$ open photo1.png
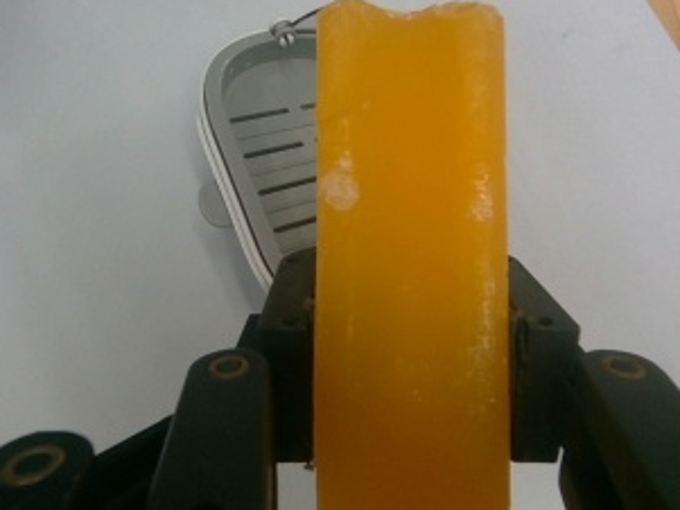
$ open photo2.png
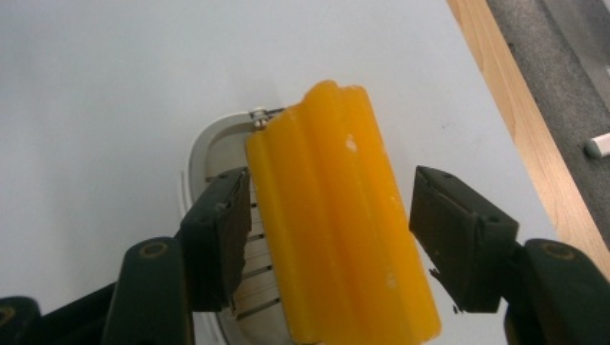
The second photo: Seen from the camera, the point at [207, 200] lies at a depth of 8.1 centimetres.
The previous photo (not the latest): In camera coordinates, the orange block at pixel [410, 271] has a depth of 7.4 centimetres.
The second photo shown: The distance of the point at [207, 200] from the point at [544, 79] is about 133.0 centimetres.
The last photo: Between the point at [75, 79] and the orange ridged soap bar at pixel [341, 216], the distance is 18.7 centimetres.
